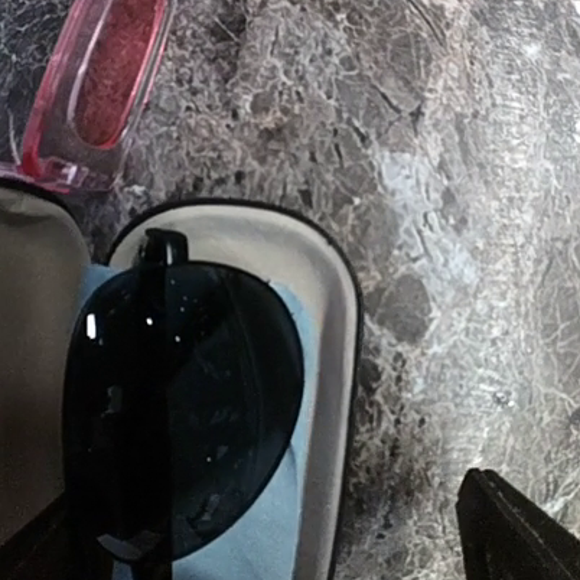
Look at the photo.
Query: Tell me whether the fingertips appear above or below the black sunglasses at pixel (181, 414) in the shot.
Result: below
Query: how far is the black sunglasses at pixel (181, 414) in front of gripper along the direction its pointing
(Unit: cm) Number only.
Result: 0.7
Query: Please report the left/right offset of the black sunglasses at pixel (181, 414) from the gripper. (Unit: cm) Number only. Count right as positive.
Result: -2.1
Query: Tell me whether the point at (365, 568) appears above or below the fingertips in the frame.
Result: below
